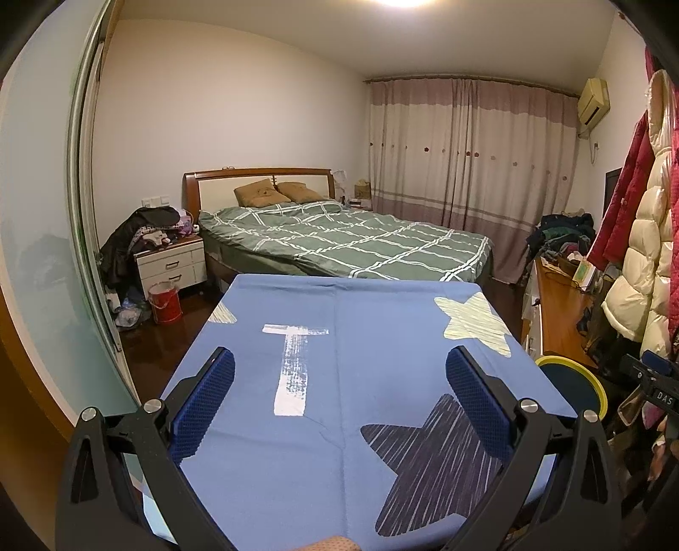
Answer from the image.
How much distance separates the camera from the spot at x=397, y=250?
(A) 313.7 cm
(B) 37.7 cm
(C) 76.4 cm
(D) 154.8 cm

D

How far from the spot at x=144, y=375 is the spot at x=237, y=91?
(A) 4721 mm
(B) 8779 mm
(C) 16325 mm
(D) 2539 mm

D

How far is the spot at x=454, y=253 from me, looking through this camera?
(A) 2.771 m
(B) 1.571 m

B

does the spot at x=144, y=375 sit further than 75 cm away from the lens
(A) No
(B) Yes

B

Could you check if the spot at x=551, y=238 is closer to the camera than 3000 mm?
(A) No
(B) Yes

B

